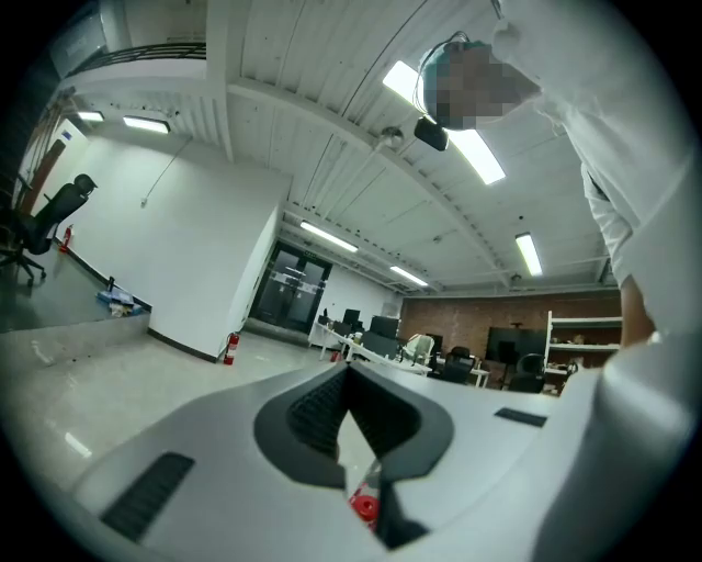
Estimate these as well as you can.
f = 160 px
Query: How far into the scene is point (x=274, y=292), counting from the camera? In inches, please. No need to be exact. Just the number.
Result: 168
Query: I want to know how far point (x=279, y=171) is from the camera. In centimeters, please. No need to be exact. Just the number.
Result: 213
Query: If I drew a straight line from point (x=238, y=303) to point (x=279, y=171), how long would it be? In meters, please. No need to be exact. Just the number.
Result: 2.06
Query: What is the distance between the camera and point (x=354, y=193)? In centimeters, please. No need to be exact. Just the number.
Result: 229
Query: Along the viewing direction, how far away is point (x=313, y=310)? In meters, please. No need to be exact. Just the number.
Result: 4.69
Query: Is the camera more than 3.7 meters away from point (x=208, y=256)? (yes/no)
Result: no
